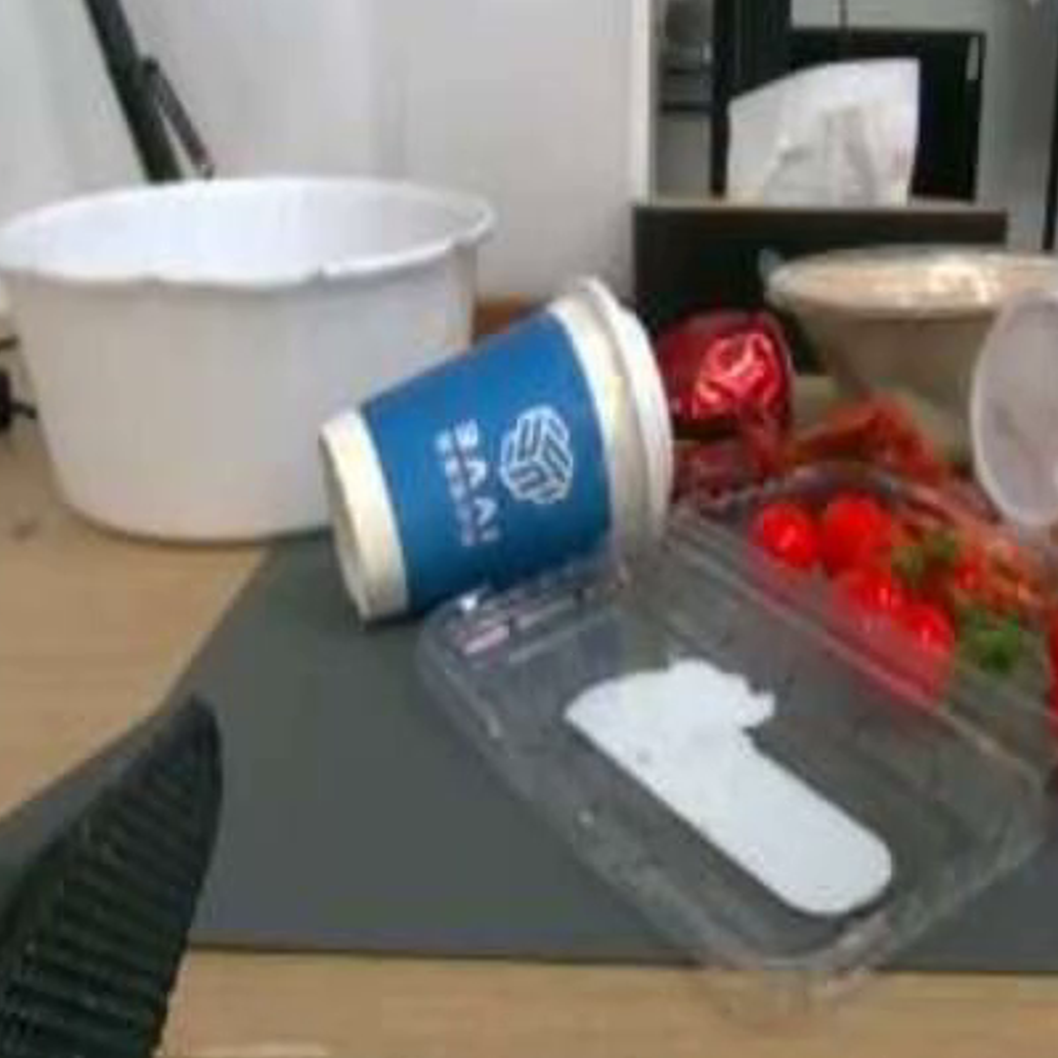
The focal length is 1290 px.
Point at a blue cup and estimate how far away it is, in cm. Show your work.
Location: (507, 465)
Endpoints: (329, 501), (663, 395)
Size in the image = √((663 − 329)² + (501 − 395)²) = 350 px
True size ≈ 12.1 cm
Distance = focal length × true size ÷ size in the image = 1290 × 12.1 ÷ 350 = 44.6 cm
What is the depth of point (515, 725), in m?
0.387
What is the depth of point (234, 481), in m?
0.510
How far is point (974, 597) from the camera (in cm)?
42.1
